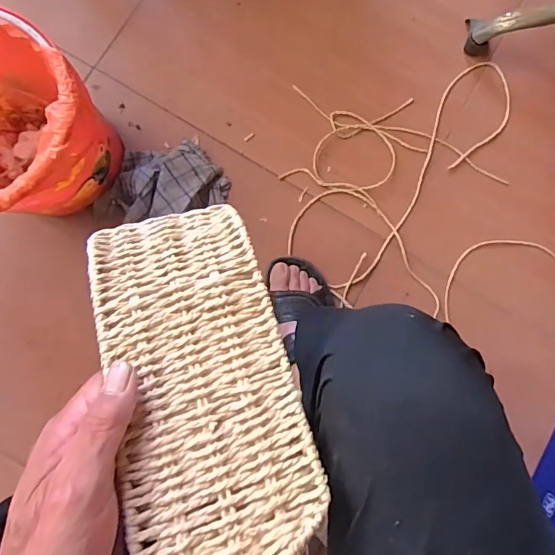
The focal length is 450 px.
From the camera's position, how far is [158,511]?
0.29 m

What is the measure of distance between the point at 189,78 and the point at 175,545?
2.260 ft

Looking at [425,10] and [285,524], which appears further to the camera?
[425,10]

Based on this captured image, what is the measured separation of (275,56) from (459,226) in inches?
17.46

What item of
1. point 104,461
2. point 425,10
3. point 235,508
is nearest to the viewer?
point 104,461

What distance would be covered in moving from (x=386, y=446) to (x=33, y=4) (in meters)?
0.91

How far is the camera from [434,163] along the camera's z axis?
2.481ft

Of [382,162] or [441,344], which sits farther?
[382,162]

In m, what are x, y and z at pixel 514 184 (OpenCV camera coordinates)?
(0.424, -0.173, 0.754)

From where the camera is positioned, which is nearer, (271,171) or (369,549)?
(369,549)

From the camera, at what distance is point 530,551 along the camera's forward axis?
30.3cm

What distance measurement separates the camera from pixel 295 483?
0.31 m

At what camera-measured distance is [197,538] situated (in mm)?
287

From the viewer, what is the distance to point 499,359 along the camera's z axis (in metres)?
0.76

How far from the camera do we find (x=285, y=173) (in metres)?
0.76

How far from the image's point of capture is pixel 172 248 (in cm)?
35.3

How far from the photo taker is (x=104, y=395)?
11.05 inches

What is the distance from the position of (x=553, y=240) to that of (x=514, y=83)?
0.958 feet

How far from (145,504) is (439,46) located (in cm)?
81.3

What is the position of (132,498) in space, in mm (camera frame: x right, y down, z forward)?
(-81, 120, 285)

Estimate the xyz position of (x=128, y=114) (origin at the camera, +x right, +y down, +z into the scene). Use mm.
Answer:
(-256, -290, 757)

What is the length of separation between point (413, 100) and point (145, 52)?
0.48 metres

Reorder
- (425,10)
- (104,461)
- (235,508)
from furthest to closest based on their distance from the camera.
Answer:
(425,10) > (235,508) > (104,461)
